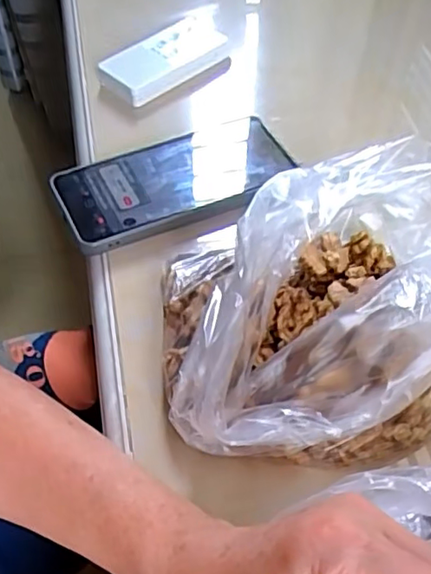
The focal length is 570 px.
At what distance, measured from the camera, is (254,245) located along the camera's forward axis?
0.905 feet

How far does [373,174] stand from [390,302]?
0.069 m

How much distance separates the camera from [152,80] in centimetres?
49.4

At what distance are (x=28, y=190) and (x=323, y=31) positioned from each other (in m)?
0.782

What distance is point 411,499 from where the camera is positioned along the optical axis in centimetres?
18.2

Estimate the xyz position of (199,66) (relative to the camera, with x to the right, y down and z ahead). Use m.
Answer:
(-0.014, -0.168, 0.513)

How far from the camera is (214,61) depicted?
20.59 inches

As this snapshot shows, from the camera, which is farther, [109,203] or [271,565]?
[109,203]

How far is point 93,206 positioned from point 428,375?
0.243 metres

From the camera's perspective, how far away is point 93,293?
0.372 m

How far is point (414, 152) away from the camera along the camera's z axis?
0.314m

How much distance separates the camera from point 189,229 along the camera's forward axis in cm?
40.5

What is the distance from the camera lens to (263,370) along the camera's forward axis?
0.278 metres

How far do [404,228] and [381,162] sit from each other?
5.1 centimetres

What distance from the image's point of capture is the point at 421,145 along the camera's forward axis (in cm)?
31.3

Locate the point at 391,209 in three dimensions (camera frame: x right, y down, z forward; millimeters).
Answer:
(97, -38, 334)

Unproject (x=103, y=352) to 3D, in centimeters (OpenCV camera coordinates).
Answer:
(-6.7, 4.2, 34.4)

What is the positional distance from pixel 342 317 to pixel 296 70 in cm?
147.8

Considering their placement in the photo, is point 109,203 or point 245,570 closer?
point 245,570

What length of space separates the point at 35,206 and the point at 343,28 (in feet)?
2.676
